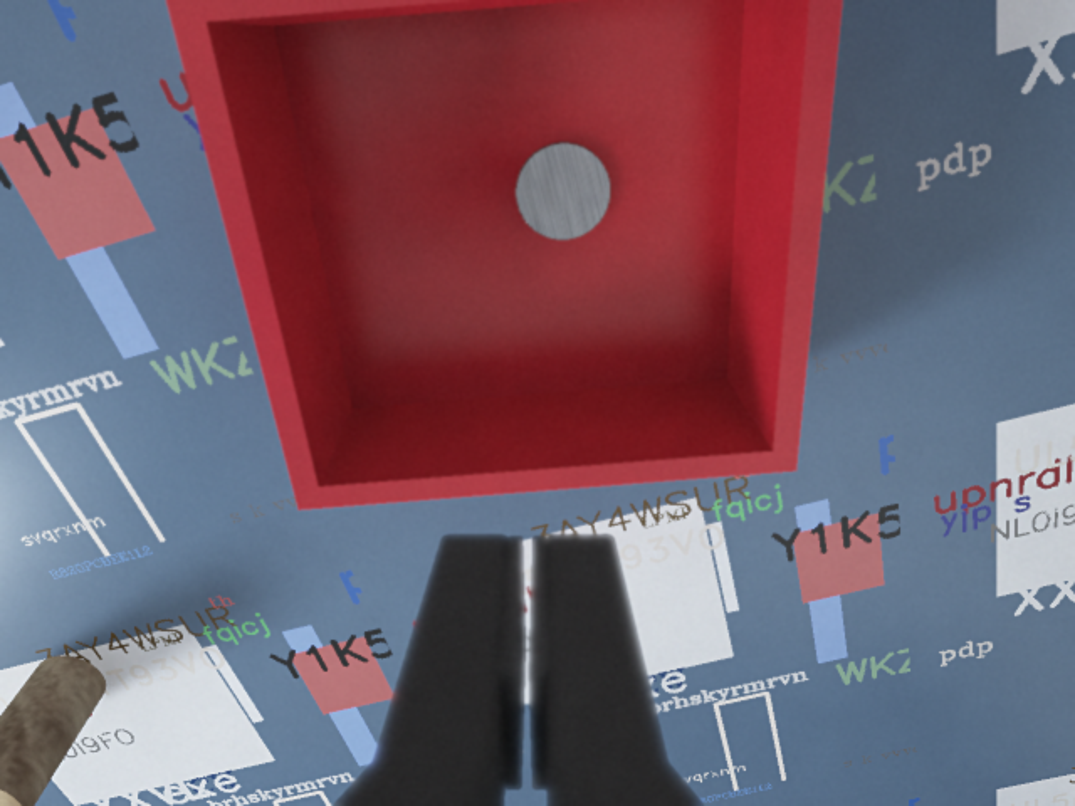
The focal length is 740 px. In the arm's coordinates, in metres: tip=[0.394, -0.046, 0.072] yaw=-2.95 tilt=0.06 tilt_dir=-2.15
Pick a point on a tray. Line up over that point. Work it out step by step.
Tray: pixel (449, 271)
Spot straight below the gripper: (519, 286)
Offset right in the image ≈ -0.017 m
Offset up in the image ≈ 0.004 m
Image right, in the arm's axes = (cos(yaw), sin(yaw)) = (cos(-2.95), sin(-2.95)) = (-0.982, -0.190)
Image up, in the arm's axes = (-sin(yaw), cos(yaw)) = (0.190, -0.982)
Move = offset right × image right + offset up × image up = -0.017 × (-0.982, -0.190) + 0.004 × (0.190, -0.982) = (0.017, -0.001) m
Target = tip + move = (0.394, -0.046) + (0.017, -0.001) = (0.411, -0.047) m
Length of the move = √(0.017² + (-0.001)²) = 0.017 m
Already lined up (within 0.02 m)? 0.017 < 0.02, so yes
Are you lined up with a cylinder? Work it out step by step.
Cylinder: pixel (44, 726)
Spot straight below the gripper: (519, 286)
Offset right in the image ≈ -0.145 m
Offset up in the image ≈ -0.126 m
Image right, in the arm's axes = (cos(yaw), sin(yaw)) = (cos(-2.95), sin(-2.95)) = (-0.982, -0.190)
Image up, in the arm's axes = (-sin(yaw), cos(yaw)) = (0.190, -0.982)
Move = offset right × image right + offset up × image up = -0.145 × (-0.982, -0.190) + (-0.126) × (0.190, -0.982) = (0.118, 0.151) m
Target = tip + move = (0.394, -0.046) + (0.118, 0.151) = (0.512, 0.105) m
Length of the move = √(0.118² + 0.151²) = 0.192 m
Lined up (within 0.02 m)? 0.192 ≥ 0.02, so no
